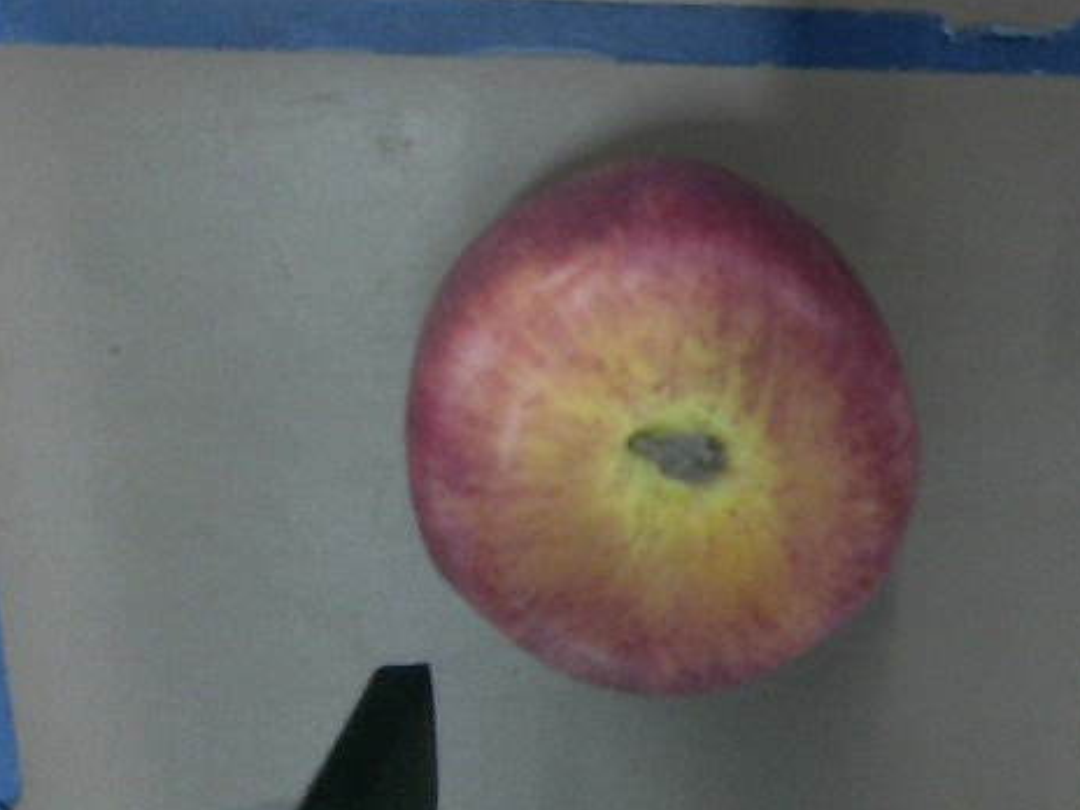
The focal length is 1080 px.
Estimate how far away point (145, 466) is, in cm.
19.7
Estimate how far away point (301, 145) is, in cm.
18.4
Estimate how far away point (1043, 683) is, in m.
0.22
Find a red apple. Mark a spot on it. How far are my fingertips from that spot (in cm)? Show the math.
Where the fingertips would meet: pixel (755, 684), depth ≈ 16.0 cm
Red apple: pixel (662, 445), depth ≈ 13.9 cm
Ahead = object depth − fingertip depth = 13.9 − 16.0 = -2.1 cm
Right of the fingertips ≈ -1.4 cm
Down from the fingertips ≈ -3.8 cm
Total distance = √(ahead² + right² + down²) = √((-2.1)² + (-1.4)² + (-3.8)²) = 4.6 cm
